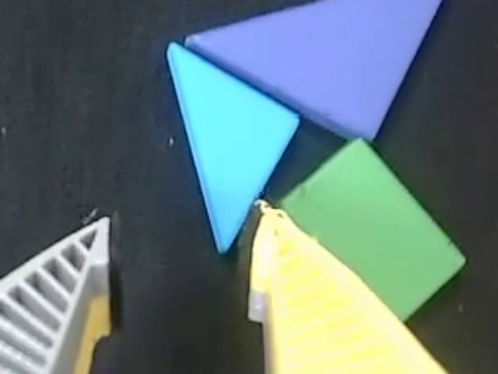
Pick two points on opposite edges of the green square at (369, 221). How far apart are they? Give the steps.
Physical size ≈ 3.5 cm
Opposite edges: (318, 170), (438, 290)
Apparent size = sqrt((438 - 318)^2 + (290 - 170)^2) = 170 px
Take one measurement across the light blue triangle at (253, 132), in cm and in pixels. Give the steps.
Physical size ≈ 2.5 cm
Opposite edges: (191, 149), (299, 120)
Apparent size = sqrt((299 - 191)^2 + (149 - 120)^2) = 112 px
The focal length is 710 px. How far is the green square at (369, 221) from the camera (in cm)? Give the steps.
Depth = focal length * physical size / apparent size = 710 * 3.5 / 170 = 14.6 cm
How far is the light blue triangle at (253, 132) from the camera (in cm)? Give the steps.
Depth = focal length * physical size / apparent size = 710 * 2.5 / 112 = 15.8 cm
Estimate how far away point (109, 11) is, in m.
0.17
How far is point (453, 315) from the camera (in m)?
0.16
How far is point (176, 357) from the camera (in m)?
0.15
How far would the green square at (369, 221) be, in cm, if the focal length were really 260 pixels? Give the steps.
Depth = focal length * physical size / apparent size = 260 * 3.5 / 170 = 5.4 cm
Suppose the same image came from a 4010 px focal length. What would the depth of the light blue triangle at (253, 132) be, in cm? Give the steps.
Depth = focal length * physical size / apparent size = 4010 * 2.5 / 112 = 89.5 cm
